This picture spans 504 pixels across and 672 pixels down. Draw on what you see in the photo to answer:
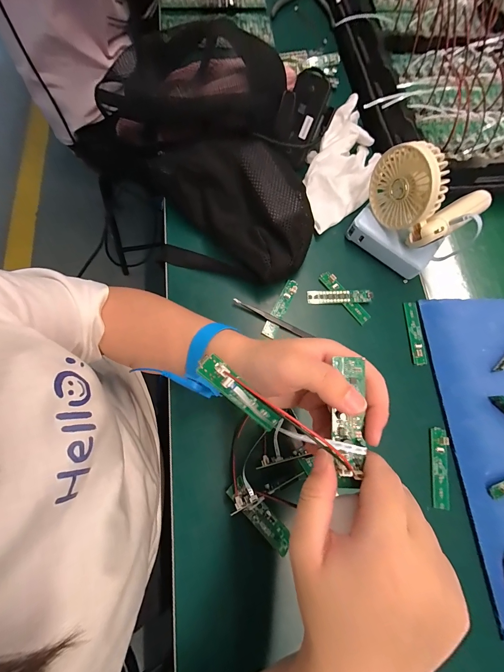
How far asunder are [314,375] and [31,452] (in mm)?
198

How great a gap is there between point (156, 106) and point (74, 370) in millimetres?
344

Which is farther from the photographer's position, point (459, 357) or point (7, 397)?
point (459, 357)

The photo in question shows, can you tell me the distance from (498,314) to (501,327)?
0.062ft

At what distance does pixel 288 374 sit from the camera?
0.181 m

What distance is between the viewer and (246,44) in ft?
1.163

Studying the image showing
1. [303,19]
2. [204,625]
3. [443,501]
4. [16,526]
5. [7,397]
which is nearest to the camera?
[16,526]

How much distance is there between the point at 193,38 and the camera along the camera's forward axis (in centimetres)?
35.7

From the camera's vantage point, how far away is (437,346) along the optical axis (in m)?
0.359

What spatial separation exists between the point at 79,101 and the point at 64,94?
2.9cm

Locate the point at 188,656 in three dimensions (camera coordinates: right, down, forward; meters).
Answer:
(-0.061, 0.308, 0.267)

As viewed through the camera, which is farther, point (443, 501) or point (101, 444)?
point (443, 501)

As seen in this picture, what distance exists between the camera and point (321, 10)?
1.793 ft

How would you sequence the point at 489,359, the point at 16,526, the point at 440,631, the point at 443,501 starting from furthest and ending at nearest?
the point at 489,359
the point at 443,501
the point at 16,526
the point at 440,631

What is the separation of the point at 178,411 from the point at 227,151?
320 millimetres

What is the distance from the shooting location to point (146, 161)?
0.403m

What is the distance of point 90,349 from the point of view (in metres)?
0.292

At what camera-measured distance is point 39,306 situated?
0.793 ft

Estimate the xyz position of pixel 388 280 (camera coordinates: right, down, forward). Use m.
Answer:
(0.191, -0.077, 0.390)

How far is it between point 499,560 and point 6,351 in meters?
0.492

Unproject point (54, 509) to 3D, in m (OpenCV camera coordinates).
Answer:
(-0.135, 0.119, 0.190)

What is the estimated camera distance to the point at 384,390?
0.186 meters

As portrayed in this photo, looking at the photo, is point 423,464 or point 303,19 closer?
point 423,464
